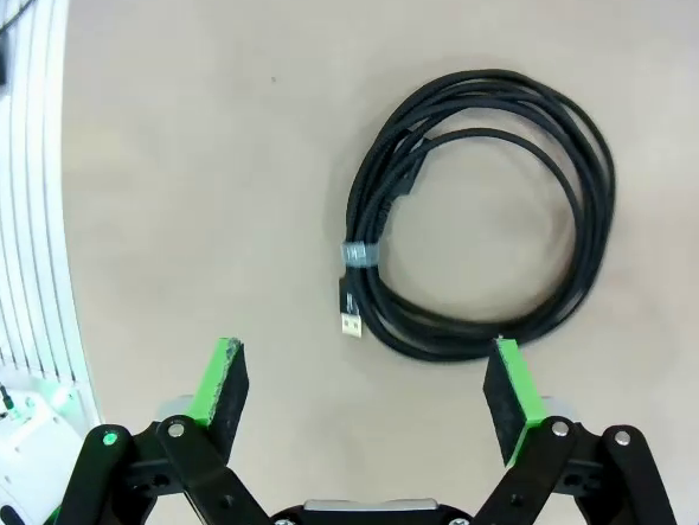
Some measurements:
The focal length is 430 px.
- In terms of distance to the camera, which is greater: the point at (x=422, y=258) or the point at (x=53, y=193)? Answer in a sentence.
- When the point at (x=422, y=258) and the point at (x=53, y=193) are compared by camera distance, the farther is the point at (x=53, y=193).
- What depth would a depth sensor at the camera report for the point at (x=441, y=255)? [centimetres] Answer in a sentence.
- The camera's distance to the point at (x=441, y=255) comes out to 22.6 cm.
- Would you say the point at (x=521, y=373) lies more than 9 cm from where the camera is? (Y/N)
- Y
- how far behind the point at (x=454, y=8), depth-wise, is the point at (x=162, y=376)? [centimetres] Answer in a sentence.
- The camera's distance to the point at (x=162, y=376) is greater than its distance to the point at (x=454, y=8) by 7.7 cm.
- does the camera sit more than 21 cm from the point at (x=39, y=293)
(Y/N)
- Y
